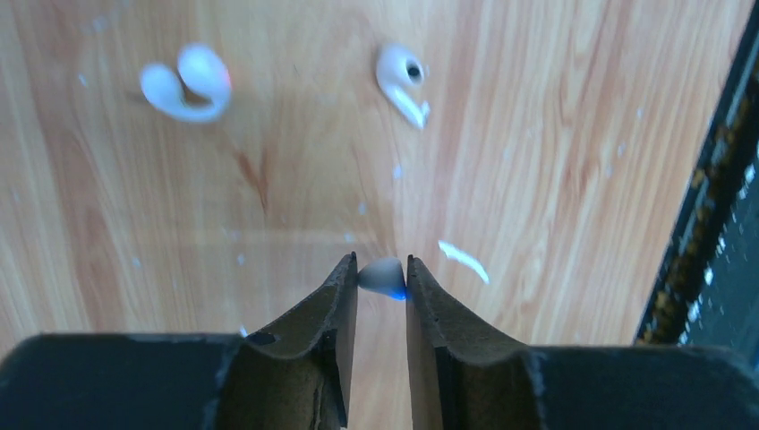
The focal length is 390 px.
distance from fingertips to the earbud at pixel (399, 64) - 74 mm
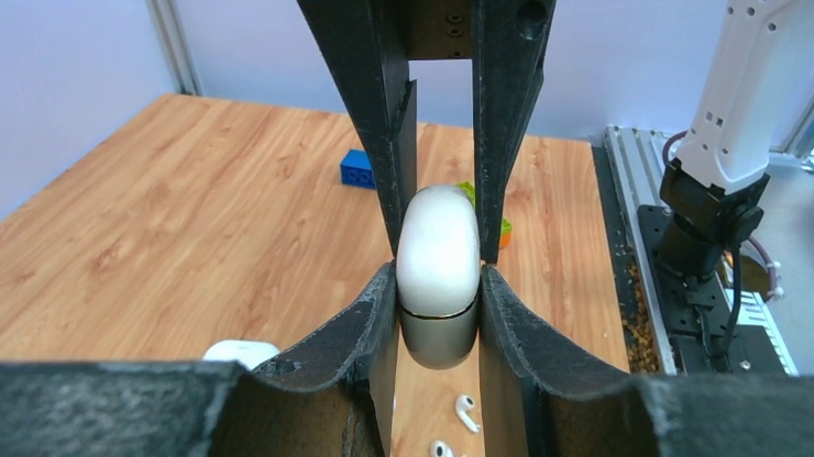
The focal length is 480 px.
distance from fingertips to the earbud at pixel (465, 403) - 295 mm
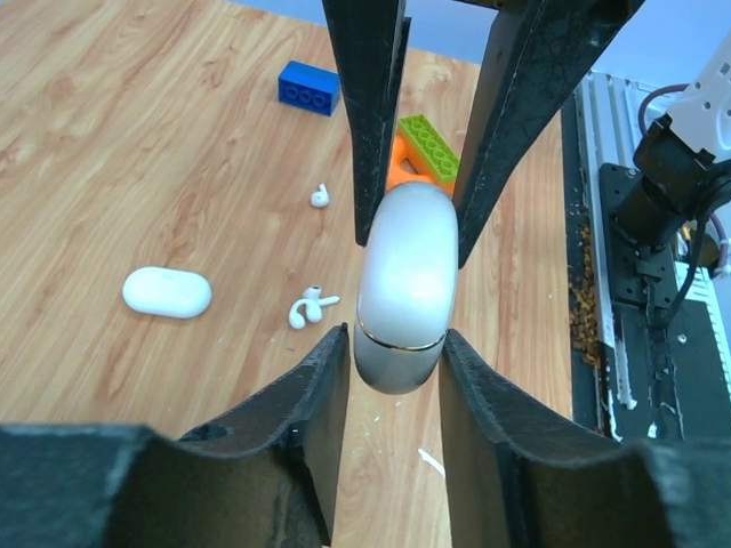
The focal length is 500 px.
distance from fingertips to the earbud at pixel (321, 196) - 361 mm
